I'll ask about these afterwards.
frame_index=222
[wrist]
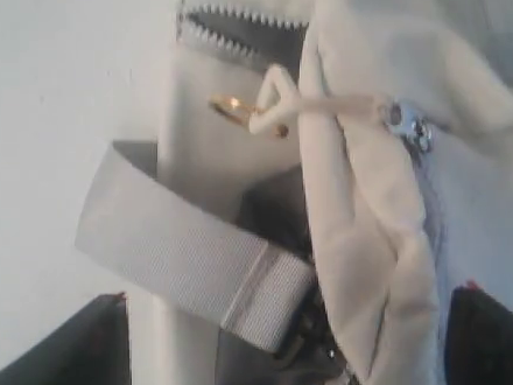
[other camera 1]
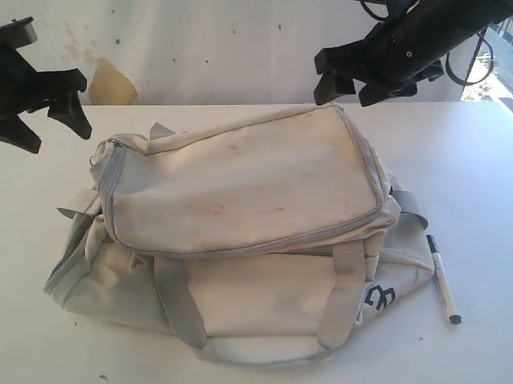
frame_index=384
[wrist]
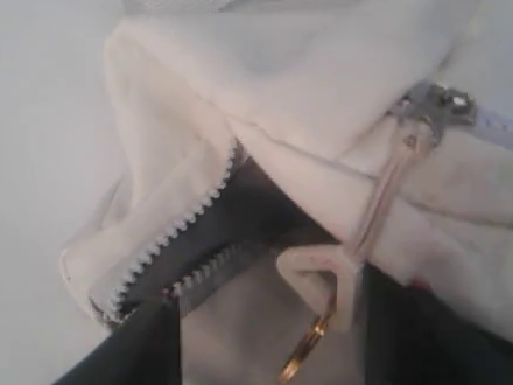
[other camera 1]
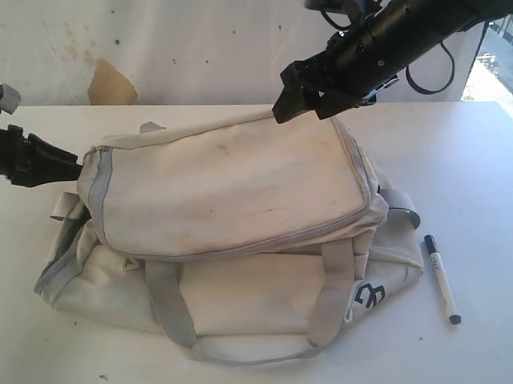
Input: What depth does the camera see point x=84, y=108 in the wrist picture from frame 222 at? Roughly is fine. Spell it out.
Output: Two hundred forty-nine millimetres.
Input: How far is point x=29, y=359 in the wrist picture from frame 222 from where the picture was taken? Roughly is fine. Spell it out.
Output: Ninety-one millimetres.
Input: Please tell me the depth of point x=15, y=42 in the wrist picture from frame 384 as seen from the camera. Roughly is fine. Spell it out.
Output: Two hundred sixty-one millimetres.
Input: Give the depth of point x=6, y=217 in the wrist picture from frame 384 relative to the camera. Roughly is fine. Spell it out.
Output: Two hundred seven millimetres.
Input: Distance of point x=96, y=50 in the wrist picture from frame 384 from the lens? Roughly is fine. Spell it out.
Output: Two hundred sixty-seven millimetres.
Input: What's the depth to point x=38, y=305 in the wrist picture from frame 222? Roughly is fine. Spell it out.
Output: Two hundred fifty-two millimetres.
